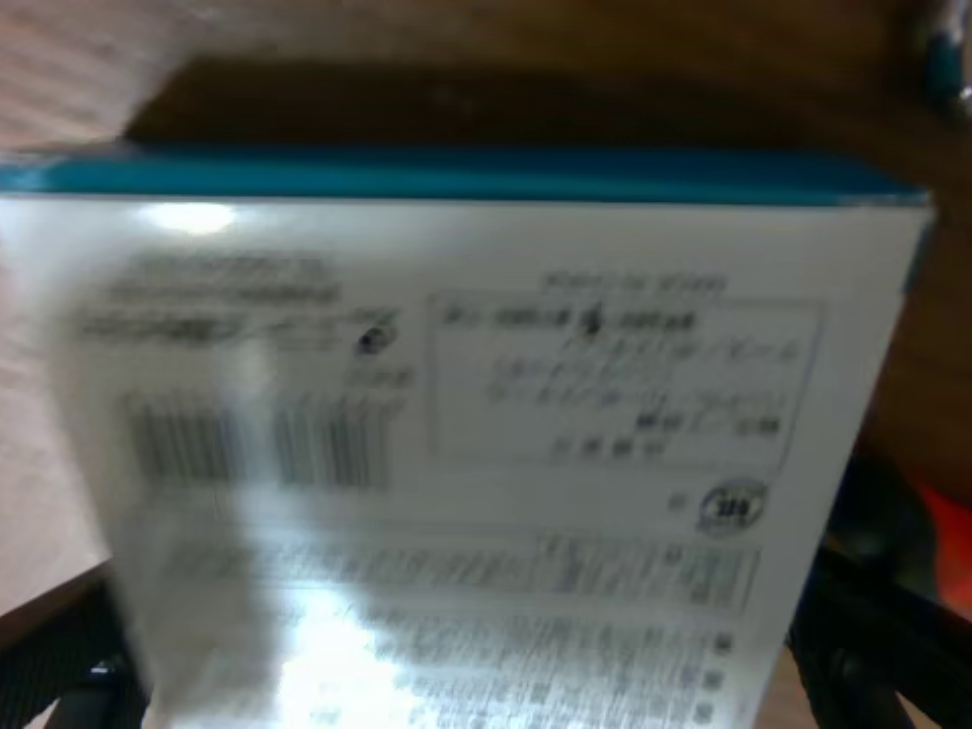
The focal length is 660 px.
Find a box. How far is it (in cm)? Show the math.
Location: (454, 446)
Edges: (68, 434), (852, 446)
Span in pixels = sqrt((852 - 68)^2 + (446 - 434)^2) = 784 px
True span: about 7.7 cm
Distance from the camera = focal length * true span / span in pixels = 660 * 7.7 / 784 = 6.5 cm
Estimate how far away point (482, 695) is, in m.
0.08
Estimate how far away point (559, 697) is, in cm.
8.3
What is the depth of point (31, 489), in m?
0.10
